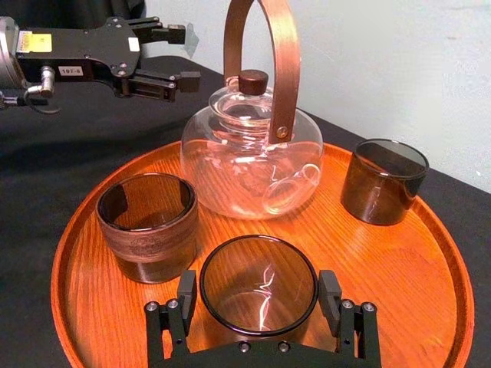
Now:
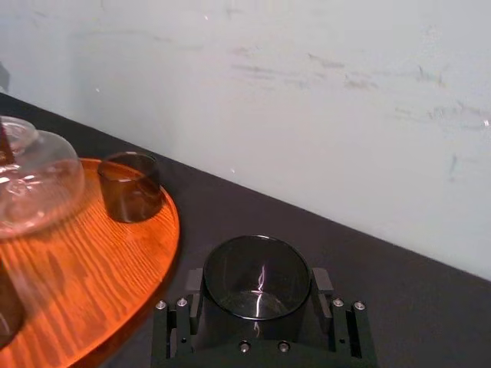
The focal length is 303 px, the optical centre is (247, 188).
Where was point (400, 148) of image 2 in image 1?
out of view
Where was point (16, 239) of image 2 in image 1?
[259, 222]
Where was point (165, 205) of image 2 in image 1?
[409, 209]
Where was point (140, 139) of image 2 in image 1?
[341, 120]
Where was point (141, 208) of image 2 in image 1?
[396, 210]
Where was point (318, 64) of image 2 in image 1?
out of view
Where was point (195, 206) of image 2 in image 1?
[444, 216]
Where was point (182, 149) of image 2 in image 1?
[403, 138]
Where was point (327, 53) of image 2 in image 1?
out of view
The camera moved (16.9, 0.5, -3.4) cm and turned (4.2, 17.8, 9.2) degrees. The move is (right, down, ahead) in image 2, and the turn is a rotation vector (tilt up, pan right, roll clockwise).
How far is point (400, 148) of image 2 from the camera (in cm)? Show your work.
In image 1: out of view, so can't triangulate
Estimated depth ≈ 31.7 cm
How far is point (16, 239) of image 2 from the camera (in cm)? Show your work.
In image 1: (259, 222)
Lens distortion: small
With the camera's turn undone = (259, 222) rotated by (-4.2, -17.8, -9.2) degrees = (170, 252)
Parallax in x = 170 - 16 = 154 px
Pixels from centre = 170 - 247 = -77 px
Depth = (focal length · move right - pixels from centre · move ahead) / parallax = (303 · 16.9 - (-77) · (-3.4)) / 154 = (5120.7 - 261.8) / 154 = 4858.9 / 154 = 31.6 cm
